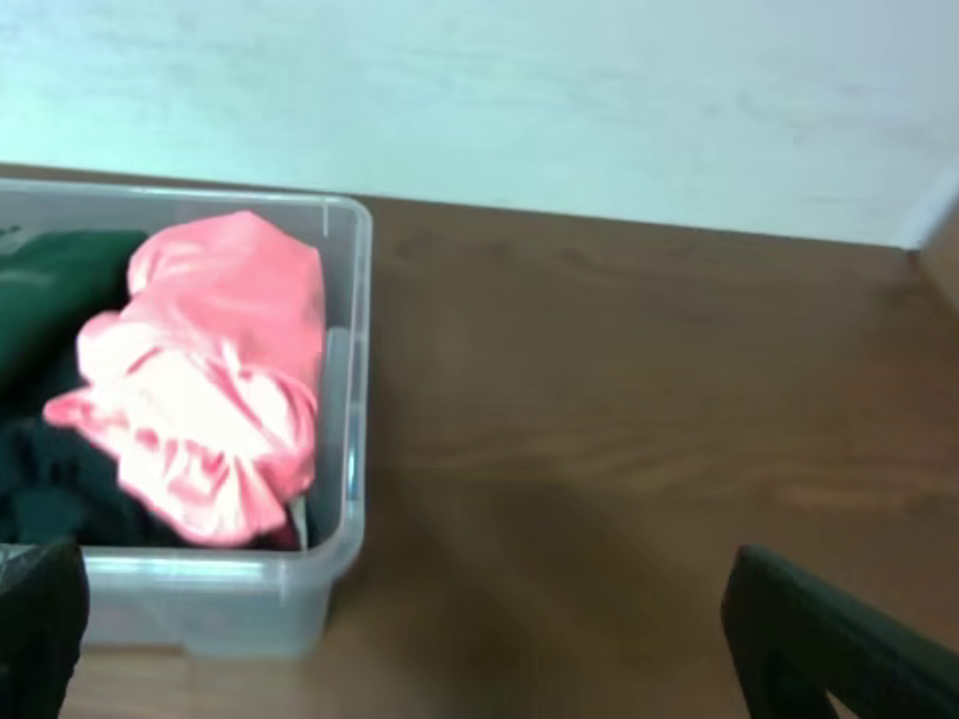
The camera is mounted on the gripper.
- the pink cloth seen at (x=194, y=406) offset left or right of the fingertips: Left by 9.8 cm.
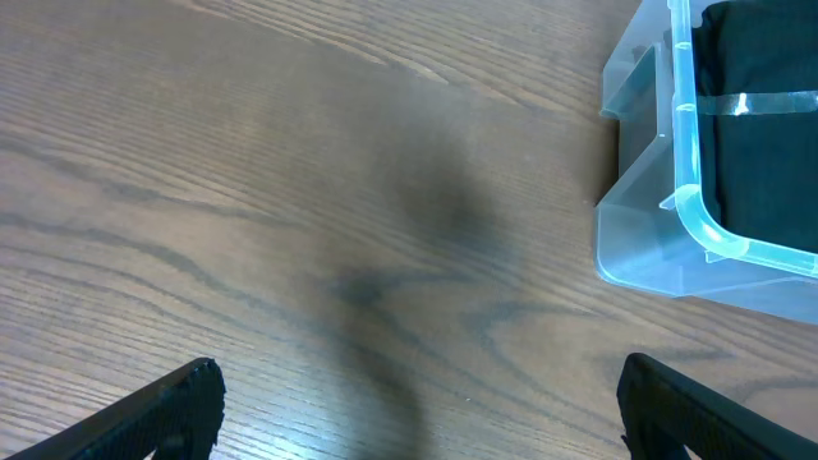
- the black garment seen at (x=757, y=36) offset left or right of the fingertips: Right by 21.1 cm.
